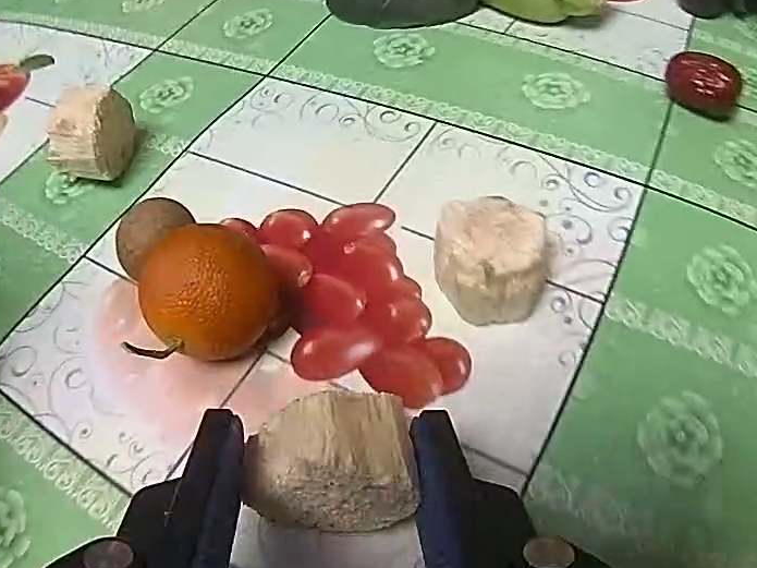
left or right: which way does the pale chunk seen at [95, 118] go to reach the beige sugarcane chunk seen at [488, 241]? right
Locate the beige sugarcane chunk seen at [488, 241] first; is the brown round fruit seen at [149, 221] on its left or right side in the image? left
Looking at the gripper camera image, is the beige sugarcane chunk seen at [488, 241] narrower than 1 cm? No.
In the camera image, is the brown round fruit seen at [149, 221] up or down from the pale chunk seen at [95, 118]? down
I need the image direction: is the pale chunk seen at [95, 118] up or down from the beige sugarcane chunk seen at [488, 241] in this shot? up
